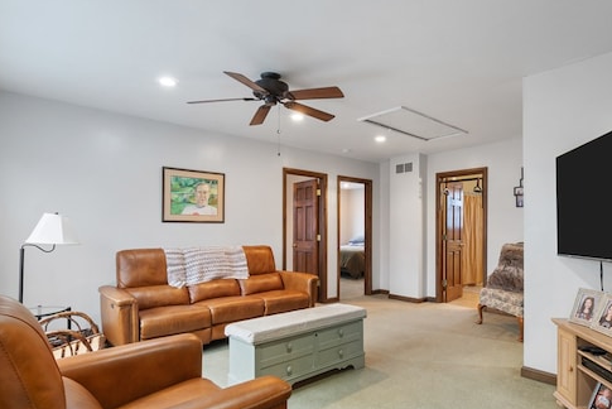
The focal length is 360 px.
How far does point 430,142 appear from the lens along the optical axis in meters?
4.98

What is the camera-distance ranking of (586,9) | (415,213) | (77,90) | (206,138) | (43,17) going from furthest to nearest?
(415,213)
(206,138)
(77,90)
(43,17)
(586,9)

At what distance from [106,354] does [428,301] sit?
16.0 ft

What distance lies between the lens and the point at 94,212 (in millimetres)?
3917

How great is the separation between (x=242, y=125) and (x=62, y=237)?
2172 millimetres

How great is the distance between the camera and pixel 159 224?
4.29 m

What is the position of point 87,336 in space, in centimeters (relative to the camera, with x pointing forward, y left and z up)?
(320, 184, -113)

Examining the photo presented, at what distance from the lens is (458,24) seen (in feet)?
7.08

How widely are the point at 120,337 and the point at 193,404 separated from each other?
7.95ft

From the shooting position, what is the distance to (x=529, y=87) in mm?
2744

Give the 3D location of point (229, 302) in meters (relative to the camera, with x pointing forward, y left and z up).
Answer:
(3.77, 0.78, -1.02)

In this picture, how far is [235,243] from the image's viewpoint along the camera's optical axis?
15.8ft

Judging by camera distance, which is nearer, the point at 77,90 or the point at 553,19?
the point at 553,19

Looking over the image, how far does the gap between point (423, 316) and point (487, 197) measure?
6.45ft

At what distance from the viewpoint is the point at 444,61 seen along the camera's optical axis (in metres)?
2.61

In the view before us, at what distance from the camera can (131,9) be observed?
222 cm

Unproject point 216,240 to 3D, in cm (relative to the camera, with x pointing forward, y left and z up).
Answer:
(468, 111, -47)

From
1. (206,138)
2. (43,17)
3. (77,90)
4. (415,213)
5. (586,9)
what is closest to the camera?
(586,9)

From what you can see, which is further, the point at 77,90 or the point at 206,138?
the point at 206,138

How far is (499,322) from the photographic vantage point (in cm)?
432

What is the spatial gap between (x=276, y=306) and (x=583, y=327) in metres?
2.84

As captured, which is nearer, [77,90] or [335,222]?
[77,90]

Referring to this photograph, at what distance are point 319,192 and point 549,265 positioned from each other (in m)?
3.72
